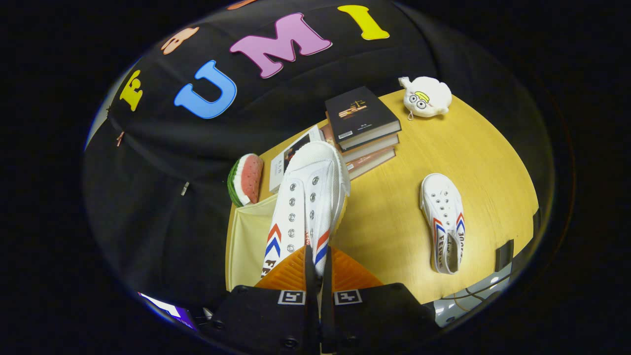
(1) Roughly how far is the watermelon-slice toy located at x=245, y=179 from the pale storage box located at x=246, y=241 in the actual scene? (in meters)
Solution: That's roughly 0.328 meters.
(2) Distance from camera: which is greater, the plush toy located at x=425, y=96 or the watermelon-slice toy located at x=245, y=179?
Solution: The watermelon-slice toy is the farther one.
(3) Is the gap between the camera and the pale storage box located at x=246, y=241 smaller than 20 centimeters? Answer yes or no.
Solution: no
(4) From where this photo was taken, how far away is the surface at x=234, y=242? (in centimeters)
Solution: It's about 32.9 centimeters away.
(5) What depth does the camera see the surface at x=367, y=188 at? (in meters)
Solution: About 0.422 meters.
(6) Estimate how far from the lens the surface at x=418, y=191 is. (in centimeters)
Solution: Around 34.3 centimeters.
